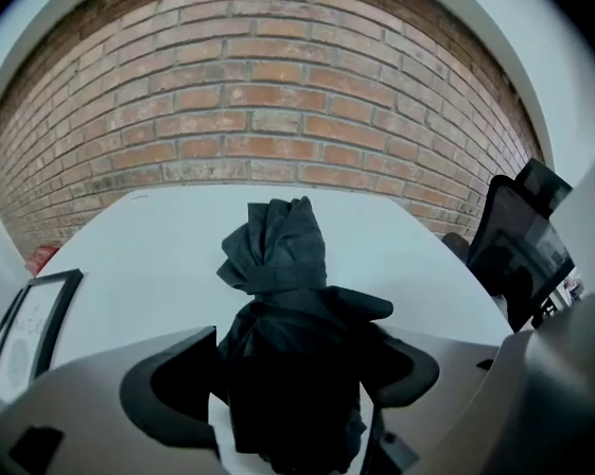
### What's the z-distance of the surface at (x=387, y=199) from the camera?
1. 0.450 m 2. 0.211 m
1. 0.450 m

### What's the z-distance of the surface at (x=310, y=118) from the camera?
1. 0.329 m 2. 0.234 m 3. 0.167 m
1. 0.329 m

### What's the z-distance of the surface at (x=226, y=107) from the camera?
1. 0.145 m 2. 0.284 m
2. 0.284 m

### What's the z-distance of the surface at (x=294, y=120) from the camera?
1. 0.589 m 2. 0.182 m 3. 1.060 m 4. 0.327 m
4. 0.327 m

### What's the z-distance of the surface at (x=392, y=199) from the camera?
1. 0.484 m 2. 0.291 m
1. 0.484 m

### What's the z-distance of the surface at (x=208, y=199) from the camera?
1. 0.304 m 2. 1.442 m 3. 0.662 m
1. 0.304 m

